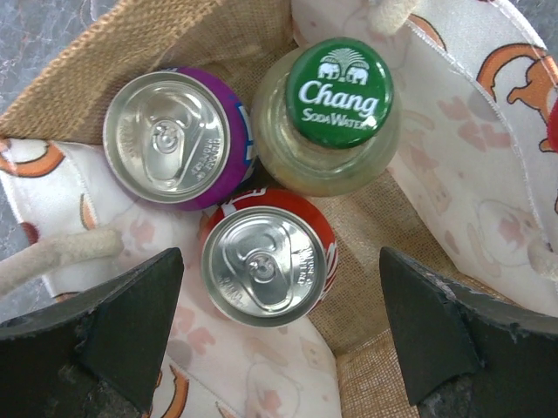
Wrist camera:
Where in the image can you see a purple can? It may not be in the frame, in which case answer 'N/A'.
column 175, row 138
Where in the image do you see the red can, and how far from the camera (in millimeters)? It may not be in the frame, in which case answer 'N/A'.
column 266, row 265, 144 millimetres
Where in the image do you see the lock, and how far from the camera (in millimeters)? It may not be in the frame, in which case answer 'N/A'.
N/A
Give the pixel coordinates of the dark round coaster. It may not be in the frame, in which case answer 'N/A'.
N/A
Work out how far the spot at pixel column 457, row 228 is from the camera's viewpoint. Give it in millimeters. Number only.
193
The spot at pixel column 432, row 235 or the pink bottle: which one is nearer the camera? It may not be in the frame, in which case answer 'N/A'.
N/A
